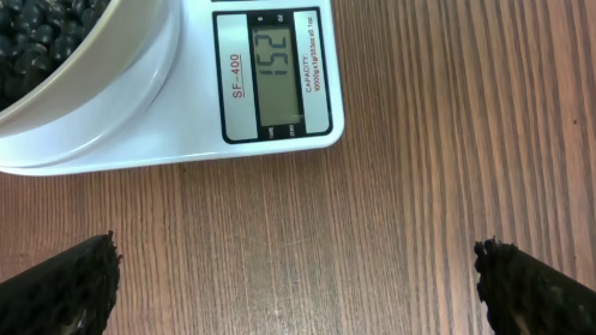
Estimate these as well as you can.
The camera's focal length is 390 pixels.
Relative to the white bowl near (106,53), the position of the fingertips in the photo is lower.
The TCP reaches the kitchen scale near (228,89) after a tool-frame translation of 40 mm to the left, 0 mm up and 112 mm forward.
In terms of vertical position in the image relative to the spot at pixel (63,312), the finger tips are further up.
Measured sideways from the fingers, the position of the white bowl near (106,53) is 63 mm to the left.
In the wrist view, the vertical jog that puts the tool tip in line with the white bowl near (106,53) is 38 mm up.
